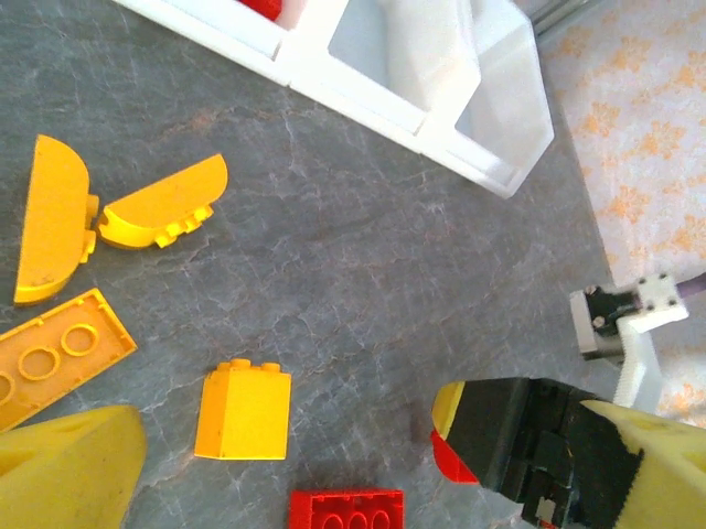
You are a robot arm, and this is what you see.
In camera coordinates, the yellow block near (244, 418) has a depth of 19.1 cm.
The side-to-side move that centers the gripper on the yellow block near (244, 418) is 4.8 cm left.
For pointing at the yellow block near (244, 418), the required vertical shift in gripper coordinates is down.
